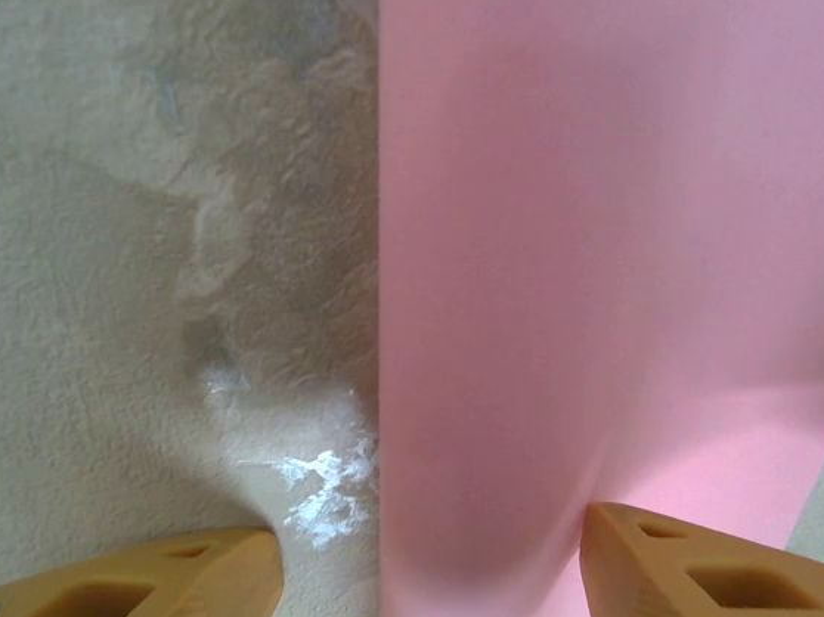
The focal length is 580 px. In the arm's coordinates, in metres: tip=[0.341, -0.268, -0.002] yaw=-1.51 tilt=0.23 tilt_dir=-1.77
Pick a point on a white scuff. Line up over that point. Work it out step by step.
White scuff: at (330, 518)
Spot straight below the gripper: (415, 531)
Gap right in the picture ~ -0.014 m
Gap up in the picture ~ 0.005 m
Picture right, in the arm's axes = (cos(yaw), sin(yaw)) = (cos(-1.51), sin(-1.51)) = (0.061, -0.998)
Picture up, in the arm's axes = (-sin(yaw), cos(yaw)) = (0.998, 0.061)
Move = gap right * picture right + gap up * picture up = -0.014 * (0.061, -0.998) + 0.005 * (0.998, 0.061) = (0.004, 0.014) m
Target = tip + move = (0.341, -0.268) + (0.004, 0.014) = (0.345, -0.254) m
Length of the move = sqrt(0.004**2 + 0.014**2) = 0.015 m
Lined up before the move (within 0.02 m)? 0.015 < 0.02, so yes
